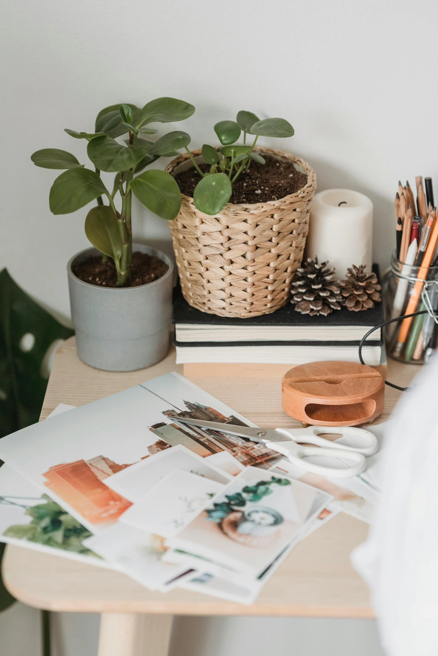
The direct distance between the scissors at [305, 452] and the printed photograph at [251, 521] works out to 98 millimeters.
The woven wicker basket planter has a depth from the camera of 873 millimeters.
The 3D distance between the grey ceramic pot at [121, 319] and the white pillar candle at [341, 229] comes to 256 millimeters.
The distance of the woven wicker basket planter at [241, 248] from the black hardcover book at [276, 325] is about 102 millimeters.
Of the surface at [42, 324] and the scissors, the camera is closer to the scissors.
